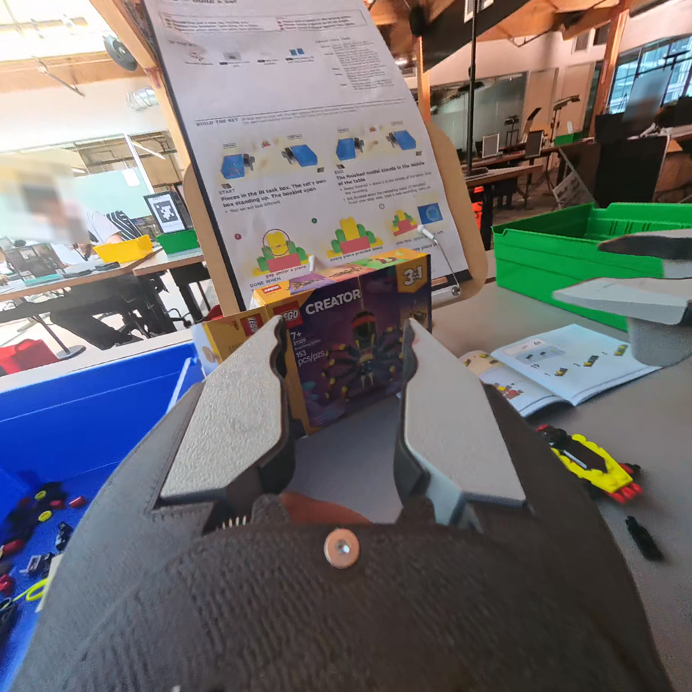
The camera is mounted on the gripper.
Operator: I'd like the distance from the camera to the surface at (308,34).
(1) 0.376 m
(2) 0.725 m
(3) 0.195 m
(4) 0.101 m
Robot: (1) 0.376 m
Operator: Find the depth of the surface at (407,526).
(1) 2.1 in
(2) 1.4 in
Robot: (1) 2.1 in
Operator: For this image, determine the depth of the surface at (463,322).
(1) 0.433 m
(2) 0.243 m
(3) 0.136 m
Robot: (1) 0.433 m
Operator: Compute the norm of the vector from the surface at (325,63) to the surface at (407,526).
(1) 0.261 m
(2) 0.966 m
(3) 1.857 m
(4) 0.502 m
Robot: (4) 0.502 m
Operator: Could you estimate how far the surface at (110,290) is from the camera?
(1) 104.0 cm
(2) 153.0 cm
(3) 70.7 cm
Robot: (2) 153.0 cm
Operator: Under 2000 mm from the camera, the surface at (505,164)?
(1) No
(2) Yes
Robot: (1) No
